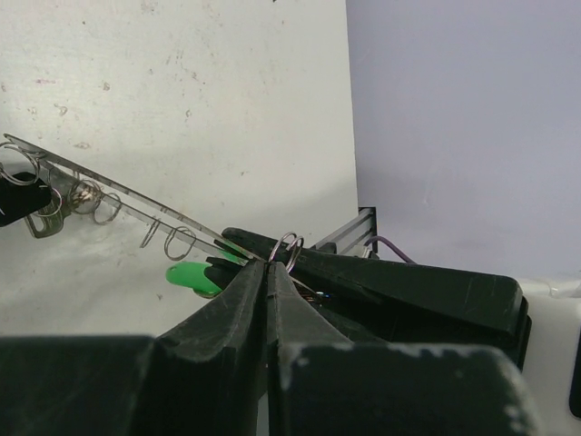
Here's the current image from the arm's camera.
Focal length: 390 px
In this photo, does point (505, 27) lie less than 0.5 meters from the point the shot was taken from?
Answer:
no
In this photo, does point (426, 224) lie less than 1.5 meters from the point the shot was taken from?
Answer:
yes
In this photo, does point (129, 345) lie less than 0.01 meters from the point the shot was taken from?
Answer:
no
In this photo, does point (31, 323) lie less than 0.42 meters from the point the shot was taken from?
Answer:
yes
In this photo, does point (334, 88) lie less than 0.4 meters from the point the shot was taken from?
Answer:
no
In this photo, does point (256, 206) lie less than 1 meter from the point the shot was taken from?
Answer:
yes
